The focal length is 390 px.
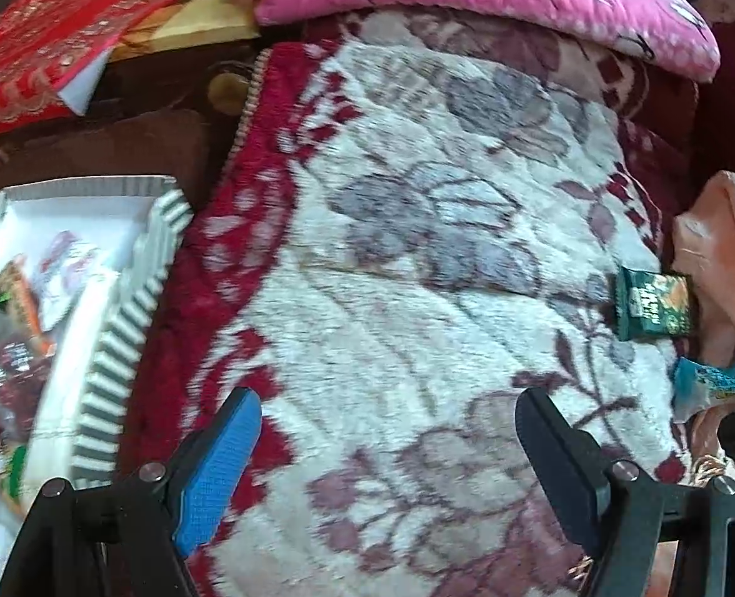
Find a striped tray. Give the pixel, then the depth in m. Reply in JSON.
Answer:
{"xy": [122, 323], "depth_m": 0.177}

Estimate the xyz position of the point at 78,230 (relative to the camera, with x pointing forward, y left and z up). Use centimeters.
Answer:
(23.6, 22.9, 5.1)

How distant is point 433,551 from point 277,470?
0.299 ft

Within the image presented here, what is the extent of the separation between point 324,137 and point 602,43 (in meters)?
0.313

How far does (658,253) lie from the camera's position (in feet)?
0.905

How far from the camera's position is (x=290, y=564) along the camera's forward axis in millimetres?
161

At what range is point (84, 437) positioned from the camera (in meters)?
0.141

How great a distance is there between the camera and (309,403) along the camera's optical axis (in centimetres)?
20.1

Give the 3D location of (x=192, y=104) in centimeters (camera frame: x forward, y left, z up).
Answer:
(50.9, 28.3, 30.4)

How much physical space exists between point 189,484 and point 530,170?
0.319 metres

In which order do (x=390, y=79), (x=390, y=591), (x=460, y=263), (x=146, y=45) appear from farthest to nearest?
(x=146, y=45) → (x=390, y=79) → (x=460, y=263) → (x=390, y=591)

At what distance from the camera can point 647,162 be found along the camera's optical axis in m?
0.332

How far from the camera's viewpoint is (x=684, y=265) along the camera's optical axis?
9.69 inches

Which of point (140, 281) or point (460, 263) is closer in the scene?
point (140, 281)

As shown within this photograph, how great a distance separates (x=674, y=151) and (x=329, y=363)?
45.3 centimetres

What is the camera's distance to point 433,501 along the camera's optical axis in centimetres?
17.6

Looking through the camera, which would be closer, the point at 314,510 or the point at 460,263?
the point at 314,510

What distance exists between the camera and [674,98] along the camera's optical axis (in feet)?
1.013
